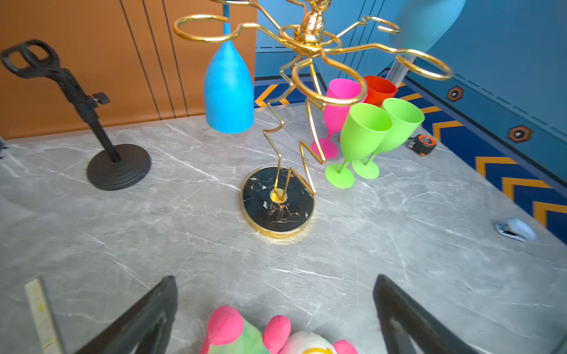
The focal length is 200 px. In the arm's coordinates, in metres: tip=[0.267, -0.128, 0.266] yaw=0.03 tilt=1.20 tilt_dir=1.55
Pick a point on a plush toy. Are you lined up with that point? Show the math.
Plush toy: pixel (233, 337)
Going straight down, the gripper lands at: (252, 334)
Error right in the picture ≈ -0.022 m
Error up in the picture ≈ -0.002 m
Picture right, in the arm's axes = (cos(yaw), sin(yaw)) = (cos(0.03), sin(0.03)) = (1.000, 0.030)
Picture up, in the arm's axes = (-sin(yaw), cos(yaw)) = (-0.030, 1.000)
Move = error right × picture right + error up × picture up = -0.022 × (1.000, 0.030) + (-0.002) × (-0.030, 1.000) = (-0.022, -0.003) m
New position = tip + move = (0.267, -0.128) + (-0.022, -0.003) = (0.245, -0.131) m
Length of the move = √((-0.022)² + (-0.003)²) = 0.022 m
Lined up (within 0.02 m)? 0.022 ≥ 0.02, so no
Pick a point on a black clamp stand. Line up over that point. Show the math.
Black clamp stand: pixel (119, 166)
Going straight down, the gripper lands at: (252, 334)
Error right in the picture ≈ -0.286 m
Error up in the picture ≈ 0.258 m
Picture right, in the arm's axes = (cos(yaw), sin(yaw)) = (cos(0.03), sin(0.03)) = (1.000, 0.030)
Picture up, in the arm's axes = (-sin(yaw), cos(yaw)) = (-0.030, 1.000)
Move = error right × picture right + error up × picture up = -0.286 × (1.000, 0.030) + 0.258 × (-0.030, 1.000) = (-0.294, 0.249) m
New position = tip + move = (0.267, -0.128) + (-0.294, 0.249) = (-0.027, 0.121) m
Length of the move = √((-0.294)² + 0.249²) = 0.385 m
Already lined up (within 0.02 m)? 0.385 ≥ 0.02, so no
